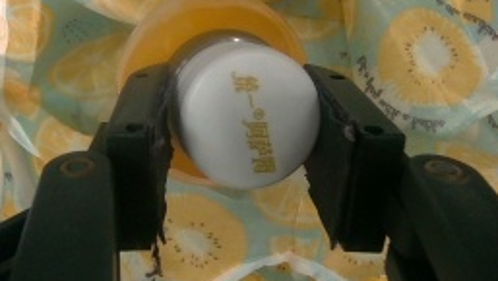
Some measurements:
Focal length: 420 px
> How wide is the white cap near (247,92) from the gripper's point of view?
I'd put it at 3 centimetres.
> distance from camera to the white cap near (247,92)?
9 centimetres.
